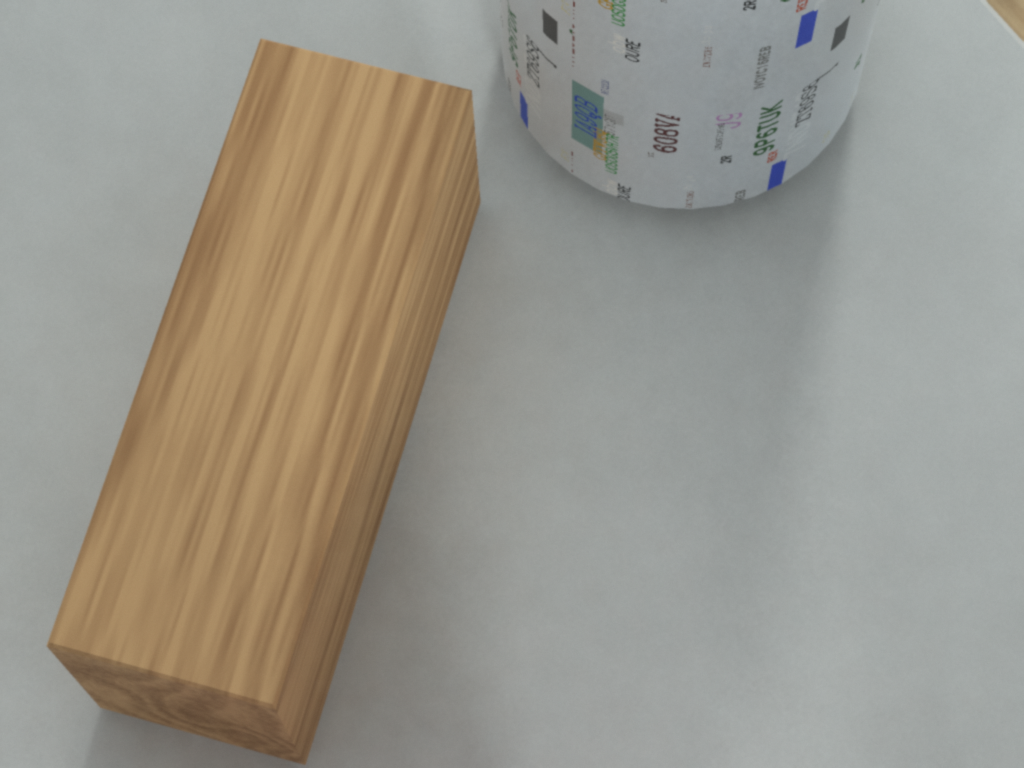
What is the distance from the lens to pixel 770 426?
486 millimetres

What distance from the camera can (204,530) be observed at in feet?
1.40

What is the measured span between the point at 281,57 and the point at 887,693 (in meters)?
0.17

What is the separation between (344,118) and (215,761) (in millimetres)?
126

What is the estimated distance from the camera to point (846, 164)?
50.5 cm

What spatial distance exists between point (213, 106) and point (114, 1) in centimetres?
3.4

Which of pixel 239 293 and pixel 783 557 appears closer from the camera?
pixel 239 293

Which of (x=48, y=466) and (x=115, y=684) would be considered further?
(x=48, y=466)

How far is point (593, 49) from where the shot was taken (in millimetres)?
441

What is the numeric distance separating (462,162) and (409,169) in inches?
0.78

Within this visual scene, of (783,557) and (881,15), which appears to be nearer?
(783,557)

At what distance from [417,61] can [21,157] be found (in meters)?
0.09

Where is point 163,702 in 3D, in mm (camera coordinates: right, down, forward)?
(-64, 58, 441)

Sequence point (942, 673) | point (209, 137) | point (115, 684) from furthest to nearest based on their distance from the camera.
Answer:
point (209, 137), point (942, 673), point (115, 684)

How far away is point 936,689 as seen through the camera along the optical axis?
1.534 feet

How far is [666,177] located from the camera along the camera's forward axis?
1.581 feet

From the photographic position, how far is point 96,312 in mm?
497

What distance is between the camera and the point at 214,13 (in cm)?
52.0

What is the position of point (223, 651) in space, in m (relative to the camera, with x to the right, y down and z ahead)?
(-0.050, 0.047, 0.418)

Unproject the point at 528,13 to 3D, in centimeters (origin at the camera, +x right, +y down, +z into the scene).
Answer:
(0.3, -7.0, 45.3)

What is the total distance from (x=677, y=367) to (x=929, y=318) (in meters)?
0.05

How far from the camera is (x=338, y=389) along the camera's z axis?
434mm

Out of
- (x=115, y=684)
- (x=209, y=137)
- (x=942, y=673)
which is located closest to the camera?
(x=115, y=684)
